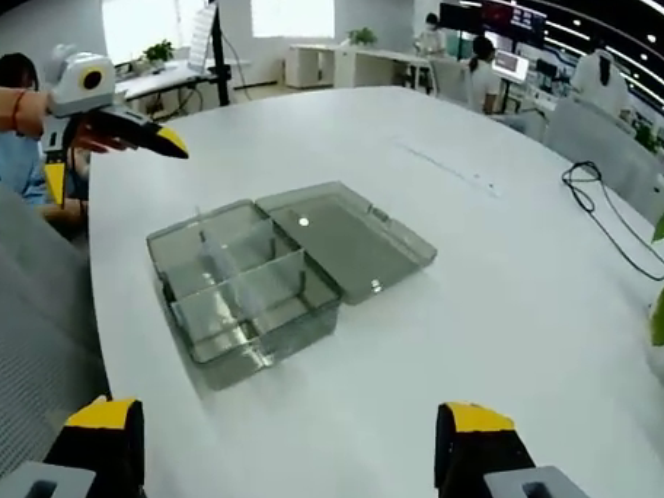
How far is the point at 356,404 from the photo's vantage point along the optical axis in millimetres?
199

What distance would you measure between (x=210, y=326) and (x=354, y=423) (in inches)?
5.23

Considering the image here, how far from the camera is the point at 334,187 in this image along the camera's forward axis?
0.371 m

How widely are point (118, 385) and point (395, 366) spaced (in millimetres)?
222

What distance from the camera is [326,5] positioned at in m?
4.211

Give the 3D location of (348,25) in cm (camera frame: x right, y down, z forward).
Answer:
(46.0, -412.9, 461.0)

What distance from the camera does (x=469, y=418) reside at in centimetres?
12.1

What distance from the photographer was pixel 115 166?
19.59 inches

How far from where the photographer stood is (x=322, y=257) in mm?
279

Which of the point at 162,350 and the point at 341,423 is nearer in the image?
the point at 341,423

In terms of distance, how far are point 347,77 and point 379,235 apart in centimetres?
392.3

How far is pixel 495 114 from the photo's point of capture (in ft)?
6.103

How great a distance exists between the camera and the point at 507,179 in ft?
1.719

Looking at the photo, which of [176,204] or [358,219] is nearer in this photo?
[358,219]

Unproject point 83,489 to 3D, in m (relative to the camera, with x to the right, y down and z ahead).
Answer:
(-0.081, 0.082, 0.053)

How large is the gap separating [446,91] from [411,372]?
2176 millimetres

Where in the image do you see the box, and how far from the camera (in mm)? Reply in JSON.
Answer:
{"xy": [245, 286], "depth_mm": 227}

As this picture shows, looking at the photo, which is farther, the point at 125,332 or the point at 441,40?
the point at 441,40
